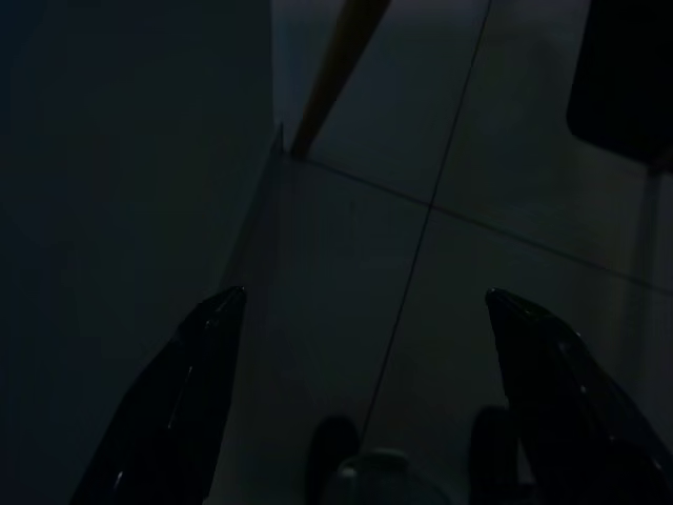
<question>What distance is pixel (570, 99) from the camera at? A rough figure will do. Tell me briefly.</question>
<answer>The depth of pixel (570, 99) is 82 centimeters.</answer>
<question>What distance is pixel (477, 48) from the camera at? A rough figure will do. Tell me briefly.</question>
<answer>The depth of pixel (477, 48) is 81 centimeters.</answer>
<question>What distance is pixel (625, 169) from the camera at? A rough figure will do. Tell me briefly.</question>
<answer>The depth of pixel (625, 169) is 81 centimeters.</answer>
